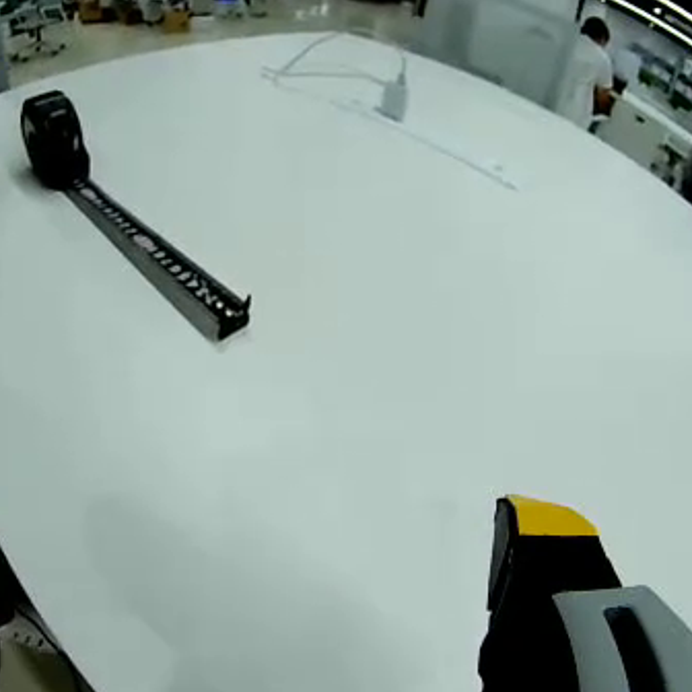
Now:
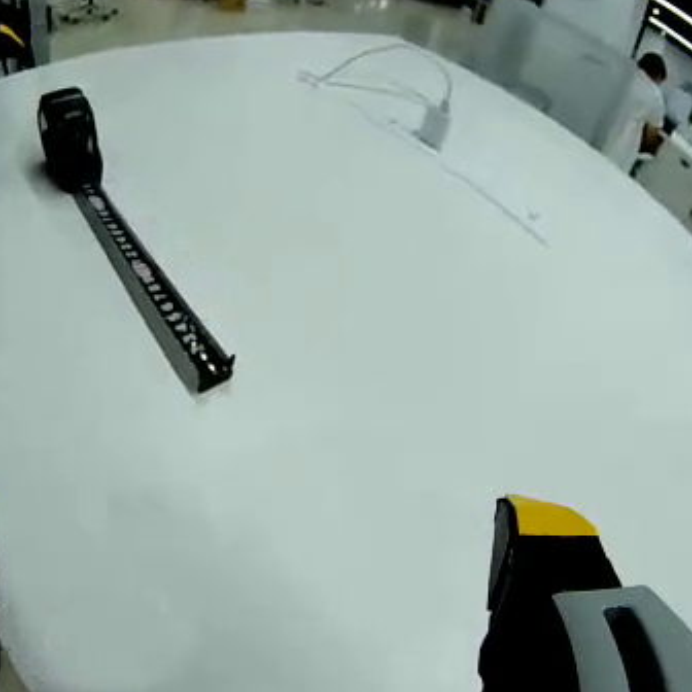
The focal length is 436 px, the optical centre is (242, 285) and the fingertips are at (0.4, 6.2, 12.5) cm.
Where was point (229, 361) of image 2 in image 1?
[245, 305]
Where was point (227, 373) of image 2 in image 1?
[245, 317]
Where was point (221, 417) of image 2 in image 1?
[240, 363]
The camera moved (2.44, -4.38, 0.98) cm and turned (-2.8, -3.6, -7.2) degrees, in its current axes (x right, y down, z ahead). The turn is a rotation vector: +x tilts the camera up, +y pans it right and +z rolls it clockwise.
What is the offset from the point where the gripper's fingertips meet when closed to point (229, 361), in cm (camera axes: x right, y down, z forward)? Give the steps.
Same point in image 1: (245, 305)
Lens distortion: small
With the camera's turn undone = (245, 305) rotated by (2.8, 3.6, 7.2) degrees = (271, 286)
Parallax in y = 286 - 361 = -75 px
Pixels from centre = 286 - 285 = 1 px
Depth = (focal length * move down - pixels from centre * move ahead) / parallax = (436 * (-4.38) - 1 * 0.98) / (-75) = (-1909.68 - 0.98) / (-75) = -1910.66 / (-75) = 25.5 cm
Right of the camera = (x - centre x) * depth / focal length = (229 - 242) * 25.5 / 436 = -0.8 cm
Down from the camera = (y - centre y) * depth / focal length = (361 - 285) * 25.5 / 436 = 4.4 cm
Offset = (right, down, depth) - fingertips = (-0.8, 4.4, 25.5) - (0.4, 6.2, 12.5) = (-1.2, -1.8, 13.0) cm
Between the fingers? no
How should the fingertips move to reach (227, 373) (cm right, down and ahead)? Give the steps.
Same point in image 1: (245, 317)
Lens distortion: small
With the camera's turn undone = (245, 317) rotated by (2.8, 3.6, 7.2) degrees = (270, 298)
Parallax in y = 298 - 373 = -75 px
Pixels from centre = 298 - 285 = 13 px
Depth = (focal length * move down - pixels from centre * move ahead) / parallax = (436 * (-4.38) - 13 * 0.98) / (-75) = (-1909.68 - 12.74) / (-75) = -1922.42 / (-75) = 25.6 cm
Right of the camera = (x - centre x) * depth / focal length = (227 - 242) * 25.6 / 436 = -0.9 cm
Down from the camera = (y - centre y) * depth / focal length = (373 - 285) * 25.6 / 436 = 5.2 cm
Offset = (right, down, depth) - fingertips = (-0.9, 5.2, 25.6) - (0.4, 6.2, 12.5) = (-1.3, -1.0, 13.1) cm
Between the fingers? no
